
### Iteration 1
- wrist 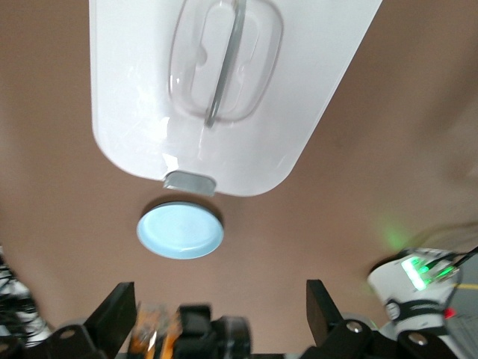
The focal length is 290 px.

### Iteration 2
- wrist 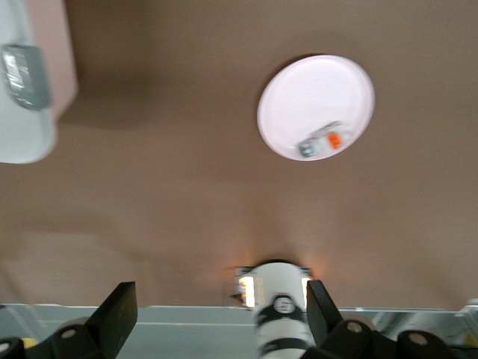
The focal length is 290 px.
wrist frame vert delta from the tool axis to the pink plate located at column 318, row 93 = up by 0.164 metres
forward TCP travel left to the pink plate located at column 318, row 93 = 0.326 metres
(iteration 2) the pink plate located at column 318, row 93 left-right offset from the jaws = right by 0.140 metres
